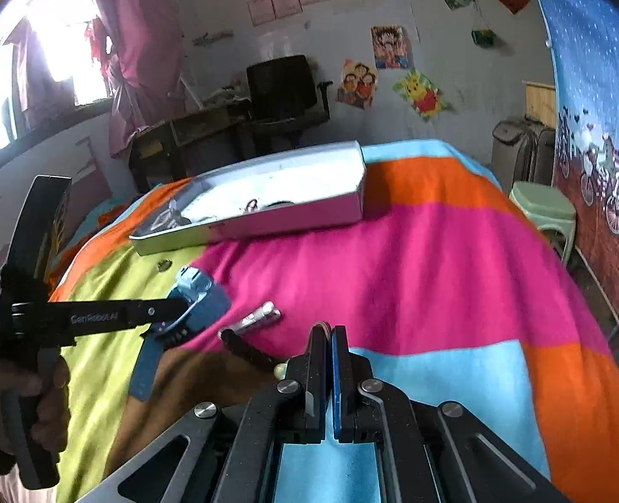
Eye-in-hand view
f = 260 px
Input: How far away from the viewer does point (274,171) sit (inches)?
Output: 19.7
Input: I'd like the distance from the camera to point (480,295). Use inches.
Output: 6.8
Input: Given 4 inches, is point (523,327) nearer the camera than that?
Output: no
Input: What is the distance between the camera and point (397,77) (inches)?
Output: 62.5
